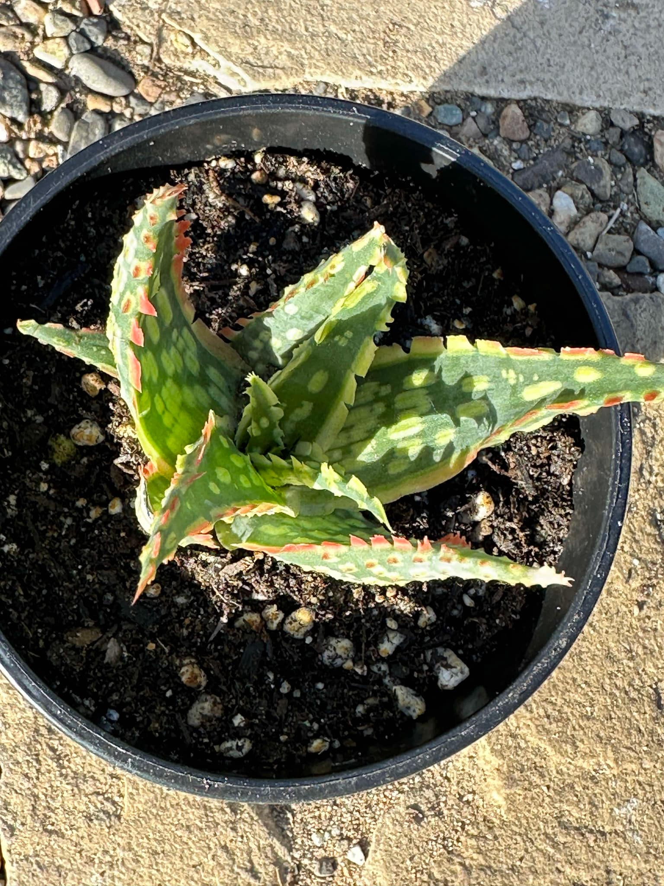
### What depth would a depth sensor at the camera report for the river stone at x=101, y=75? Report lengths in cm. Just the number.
38.6

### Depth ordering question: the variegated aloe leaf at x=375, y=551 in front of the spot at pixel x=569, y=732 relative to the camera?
yep

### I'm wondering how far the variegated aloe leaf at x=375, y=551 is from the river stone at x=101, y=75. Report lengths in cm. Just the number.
18.8

